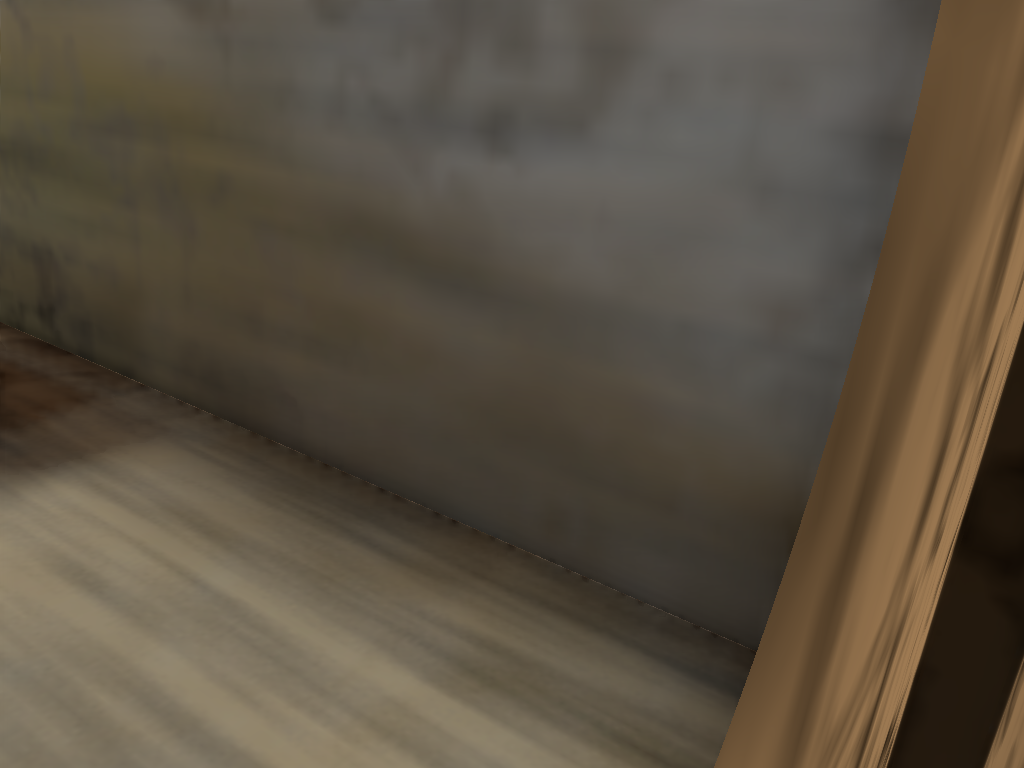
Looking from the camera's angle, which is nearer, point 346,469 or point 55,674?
point 55,674

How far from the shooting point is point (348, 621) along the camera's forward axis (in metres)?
0.19

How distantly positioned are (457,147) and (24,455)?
0.535 ft

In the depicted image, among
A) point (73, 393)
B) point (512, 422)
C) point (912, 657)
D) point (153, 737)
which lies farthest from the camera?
point (73, 393)

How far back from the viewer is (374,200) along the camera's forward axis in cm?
23.1

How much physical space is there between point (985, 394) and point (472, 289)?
0.14m

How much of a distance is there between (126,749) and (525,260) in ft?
0.44

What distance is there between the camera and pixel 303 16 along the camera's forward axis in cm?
23.0

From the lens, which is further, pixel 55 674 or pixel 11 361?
pixel 11 361

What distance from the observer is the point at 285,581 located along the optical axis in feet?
0.67

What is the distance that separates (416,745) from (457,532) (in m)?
0.08

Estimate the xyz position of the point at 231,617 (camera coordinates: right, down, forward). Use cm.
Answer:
(-6.4, 5.3, 18.8)

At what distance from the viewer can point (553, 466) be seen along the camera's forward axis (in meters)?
0.22

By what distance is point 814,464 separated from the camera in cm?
17.8

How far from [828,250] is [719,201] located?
0.03 m

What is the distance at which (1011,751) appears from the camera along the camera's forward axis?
0.14 m

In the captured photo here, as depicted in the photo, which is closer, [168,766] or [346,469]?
[168,766]

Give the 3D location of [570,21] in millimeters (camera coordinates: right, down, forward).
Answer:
(13, -81, 186)

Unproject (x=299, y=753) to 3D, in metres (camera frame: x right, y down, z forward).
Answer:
(-0.039, 0.068, 0.153)

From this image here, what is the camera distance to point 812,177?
0.17 m

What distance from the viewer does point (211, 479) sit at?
0.818 ft

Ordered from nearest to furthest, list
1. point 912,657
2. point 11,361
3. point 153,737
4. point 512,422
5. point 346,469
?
point 912,657, point 153,737, point 512,422, point 346,469, point 11,361

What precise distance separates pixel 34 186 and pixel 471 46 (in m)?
0.22
